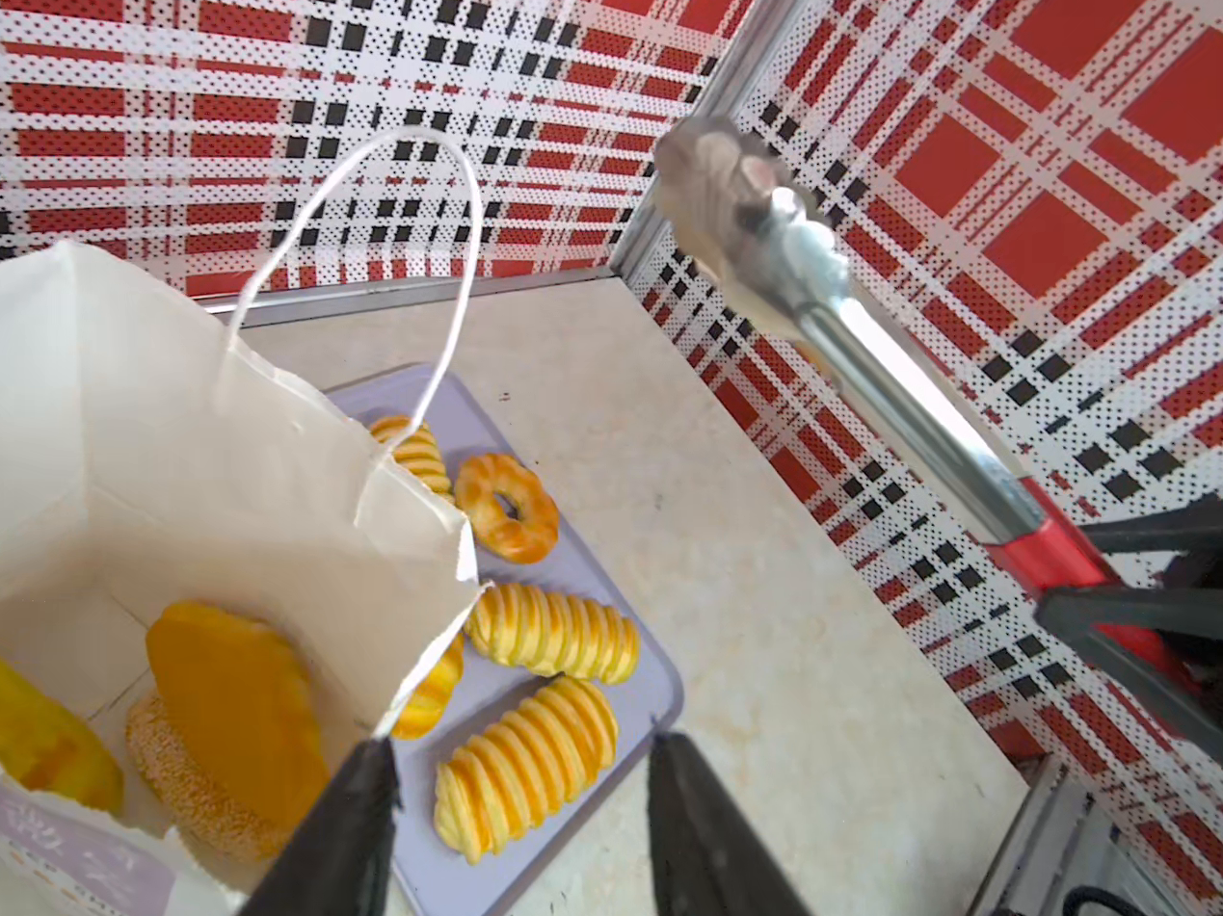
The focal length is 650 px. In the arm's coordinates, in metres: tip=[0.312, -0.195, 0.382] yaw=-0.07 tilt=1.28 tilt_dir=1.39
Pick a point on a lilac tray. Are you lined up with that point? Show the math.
Lilac tray: at (460, 897)
Spot straight below the gripper: below the image
Gap right in the image ≈ 0.105 m
Gap up in the image ≈ 0.055 m
Image right, in the arm's axes = (cos(yaw), sin(yaw)) = (cos(-0.07), sin(-0.07)) = (0.998, -0.070)
Image up, in the arm's axes = (-sin(yaw), cos(yaw)) = (0.070, 0.998)
Move = gap right × image right + gap up × image up = 0.105 × (0.998, -0.070) + 0.055 × (0.070, 0.998) = (0.109, 0.048) m
Target = tip + move = (0.312, -0.195) + (0.109, 0.048) = (0.421, -0.147) m
Distance to move = √(0.109² + 0.048²) = 0.119 m
Lined up (within 0.02 m)? 0.119 ≥ 0.02, so no
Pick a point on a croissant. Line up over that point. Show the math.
Croissant: at (530, 628)
Spot straight below the gripper: below the image
Gap right in the image ≈ 0.133 m
Gap up in the image ≈ 0.200 m
Image right, in the arm's axes = (cos(yaw), sin(yaw)) = (cos(-0.07), sin(-0.07)) = (0.998, -0.070)
Image up, in the arm's axes = (-sin(yaw), cos(yaw)) = (0.070, 0.998)
Move = gap right × image right + gap up × image up = 0.133 × (0.998, -0.070) + 0.200 × (0.070, 0.998) = (0.147, 0.190) m
Target = tip + move = (0.312, -0.195) + (0.147, 0.190) = (0.459, -0.005) m
Distance to move = √(0.147² + 0.190²) = 0.240 m
Lined up before the move (within 0.02 m)? 0.240 ≥ 0.02, so no
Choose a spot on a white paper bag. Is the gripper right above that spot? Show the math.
White paper bag: at (10, 455)
Spot straight below the gripper: below the image
Gap right in the image ≈ -0.172 m
Gap up in the image ≈ 0.167 m
Image right, in the arm's axes = (cos(yaw), sin(yaw)) = (cos(-0.07), sin(-0.07)) = (0.998, -0.070)
Image up, in the arm's axes = (-sin(yaw), cos(yaw)) = (0.070, 0.998)
Move = gap right × image right + gap up × image up = -0.172 × (0.998, -0.070) + 0.167 × (0.070, 0.998) = (-0.160, 0.179) m
Target = tip + move = (0.312, -0.195) + (-0.160, 0.179) = (0.152, -0.016) m
Distance to move = √((-0.160)² + 0.179²) = 0.240 m
Lined up (within 0.02 m)? 0.240 ≥ 0.02, so no
